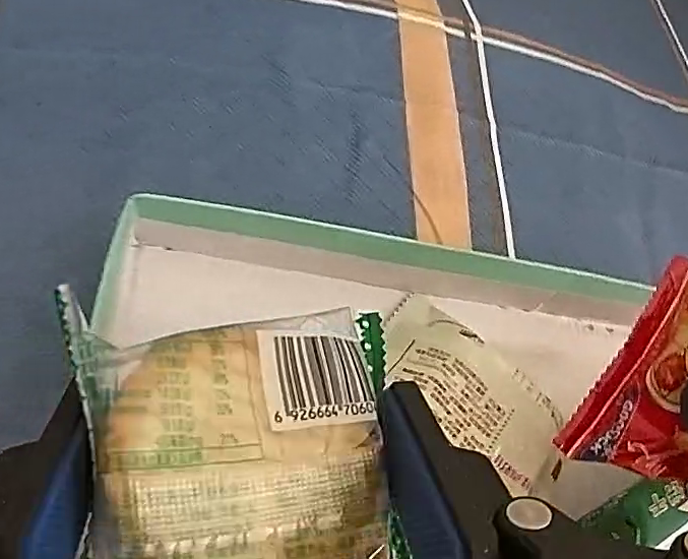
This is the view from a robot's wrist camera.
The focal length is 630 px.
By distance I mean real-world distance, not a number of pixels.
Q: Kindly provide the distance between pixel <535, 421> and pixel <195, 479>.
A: 15.3 cm.
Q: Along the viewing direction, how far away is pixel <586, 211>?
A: 29.1 cm.
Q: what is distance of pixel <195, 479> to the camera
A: 9.2 cm.
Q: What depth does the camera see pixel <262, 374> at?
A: 10.4 cm.
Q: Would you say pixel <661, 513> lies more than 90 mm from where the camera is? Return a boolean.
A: True
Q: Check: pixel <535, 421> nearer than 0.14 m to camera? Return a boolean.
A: False
